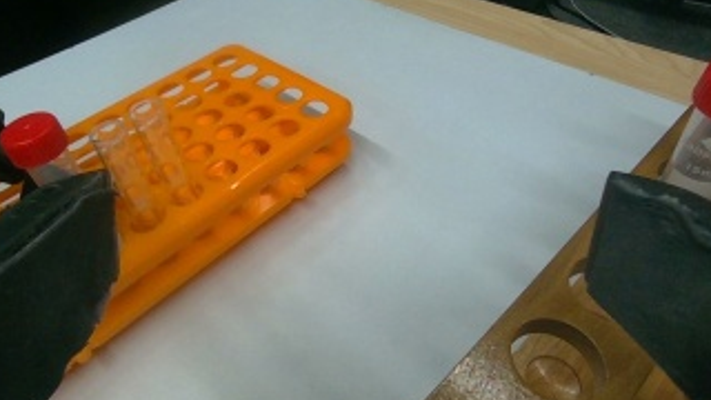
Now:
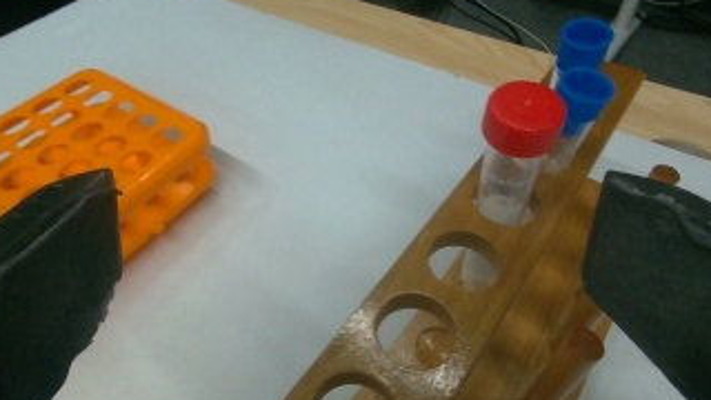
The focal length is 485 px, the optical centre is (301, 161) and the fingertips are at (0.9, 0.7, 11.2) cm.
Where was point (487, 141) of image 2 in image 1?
[700, 109]
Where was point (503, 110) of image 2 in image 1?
out of view
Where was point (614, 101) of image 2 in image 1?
out of view
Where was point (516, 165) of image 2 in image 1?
out of view
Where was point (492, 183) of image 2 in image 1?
[691, 155]
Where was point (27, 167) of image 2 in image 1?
[185, 127]
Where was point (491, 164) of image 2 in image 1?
[694, 136]
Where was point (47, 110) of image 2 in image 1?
[198, 78]
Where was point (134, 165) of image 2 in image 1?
[280, 134]
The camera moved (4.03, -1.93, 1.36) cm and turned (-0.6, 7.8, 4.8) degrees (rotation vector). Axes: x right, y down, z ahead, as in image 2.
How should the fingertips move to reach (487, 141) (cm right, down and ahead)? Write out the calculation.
Match in image 1: (700, 109)
Lens distortion: small
Corrected for the turn = (700, 109) rotated by (0.6, -7.8, -4.8) degrees = (595, 81)
Disparity in x = 595 - 487 = 108 px
Pixels from centre = 595 - 301 = 294 px
Depth = (focal length * move right - pixels from centre * move ahead) / disparity = (485 * 4.03 - 294 * 1.36) / 108 = (1954.55 - 399.84) / 108 = 1554.71 / 108 = 14.4 cm
Right of the camera = (x - centre x) * depth / focal length = (487 - 301) * 14.4 / 485 = 5.5 cm
Down from the camera = (y - centre y) * depth / focal length = (141 - 161) * 14.4 / 485 = -0.6 cm
From the fingertips = (right, down, depth) - fingertips = (5.5, -0.6, 14.4) - (0.9, 0.7, 11.2) = (4.6, -1.3, 3.2) cm
Would closing now pinch that exact spot? no
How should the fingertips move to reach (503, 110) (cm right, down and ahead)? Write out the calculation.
Match in image 1: out of view, so can't triangulate
Depth by eye ~ 13.3 cm
Right of the camera = (x - centre x) * depth / focal length = (503 - 301) * 13.3 / 485 = 5.5 cm
Down from the camera = (y - centre y) * depth / focal length = (110 - 161) * 13.3 / 485 = -1.4 cm
From the fingertips = (right, down, depth) - fingertips = (5.5, -1.4, 13.3) - (0.9, 0.7, 11.2) = (4.6, -2.1, 2.1) cm
Would closing now pinch that exact spot? no
